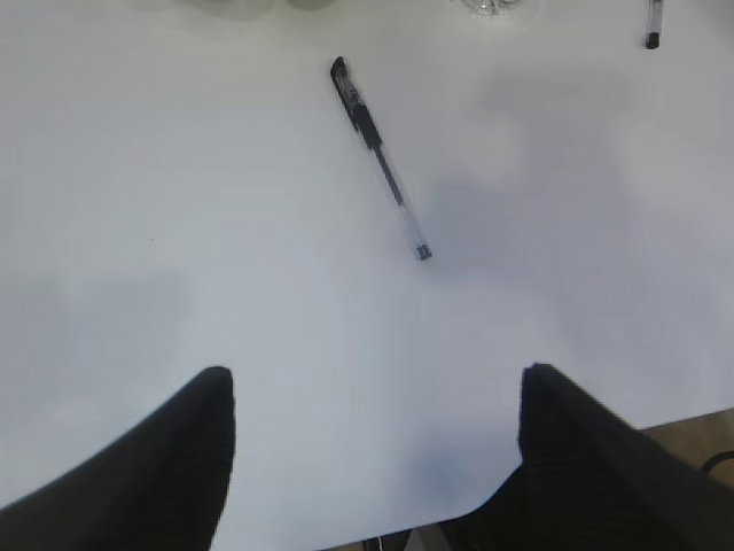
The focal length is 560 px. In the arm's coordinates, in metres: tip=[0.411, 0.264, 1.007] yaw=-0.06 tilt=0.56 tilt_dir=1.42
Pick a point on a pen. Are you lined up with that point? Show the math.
Pen: pixel (356, 106)
Going straight down, the gripper lands at: (348, 379)
Error right in the picture ≈ 0.001 m
Error up in the picture ≈ 0.180 m
Picture right, in the arm's axes = (cos(yaw), sin(yaw)) = (cos(-0.06), sin(-0.06)) = (0.998, -0.060)
Picture up, in the arm's axes = (-sin(yaw), cos(yaw)) = (0.060, 0.998)
Move = error right × picture right + error up × picture up = 0.001 × (0.998, -0.060) + 0.180 × (0.060, 0.998) = (0.012, 0.180) m
New position = tip + move = (0.411, 0.264) + (0.012, 0.180) = (0.423, 0.444) m
Length of the move = √(0.012² + 0.180²) = 0.180 m
Lined up (within 0.02 m)? 0.180 ≥ 0.02, so no
